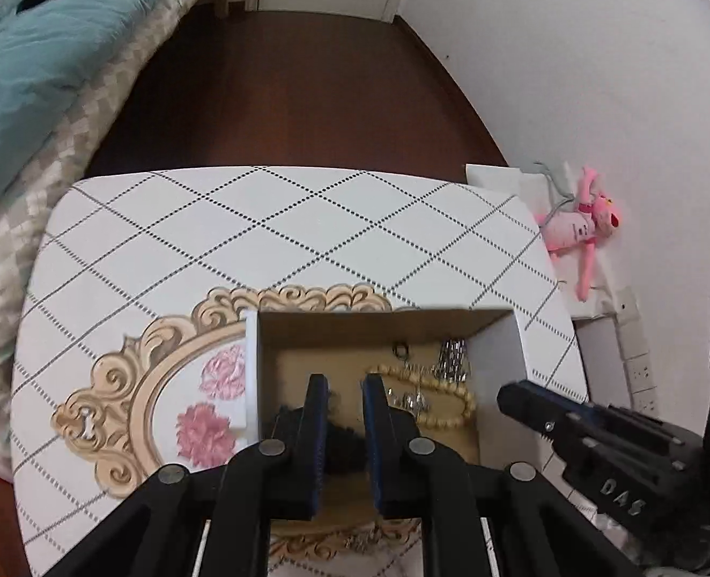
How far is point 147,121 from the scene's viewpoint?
860mm

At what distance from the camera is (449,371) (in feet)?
0.837

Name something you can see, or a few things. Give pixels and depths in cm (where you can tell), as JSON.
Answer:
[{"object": "table", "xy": [285, 232], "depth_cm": 27.9}, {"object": "cream bead necklace", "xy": [452, 393]}, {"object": "pink plush toy", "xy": [580, 228], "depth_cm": 65.7}, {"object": "small dark ring", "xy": [401, 348]}, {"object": "open cardboard box", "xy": [494, 346], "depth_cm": 23.3}, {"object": "blue blanket", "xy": [18, 83]}]

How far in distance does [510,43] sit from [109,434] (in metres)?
1.418

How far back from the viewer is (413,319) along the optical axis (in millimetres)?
210

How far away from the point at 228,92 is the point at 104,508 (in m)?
1.263

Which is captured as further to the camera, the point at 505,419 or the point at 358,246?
the point at 358,246

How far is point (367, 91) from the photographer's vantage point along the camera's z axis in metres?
1.170

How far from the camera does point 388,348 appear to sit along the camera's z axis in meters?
0.255

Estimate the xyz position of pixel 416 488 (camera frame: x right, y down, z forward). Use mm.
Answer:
(15, 46, 65)

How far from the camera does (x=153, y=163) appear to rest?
2.628ft

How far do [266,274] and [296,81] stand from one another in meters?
1.177

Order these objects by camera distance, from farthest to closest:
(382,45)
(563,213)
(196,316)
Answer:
(382,45)
(563,213)
(196,316)

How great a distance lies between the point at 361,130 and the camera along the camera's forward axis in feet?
3.442

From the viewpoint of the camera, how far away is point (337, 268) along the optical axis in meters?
0.276

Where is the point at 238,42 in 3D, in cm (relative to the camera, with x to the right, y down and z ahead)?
(-54.5, -119.7, 118.7)

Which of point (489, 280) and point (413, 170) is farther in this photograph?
point (413, 170)

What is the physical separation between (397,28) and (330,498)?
7.730ft
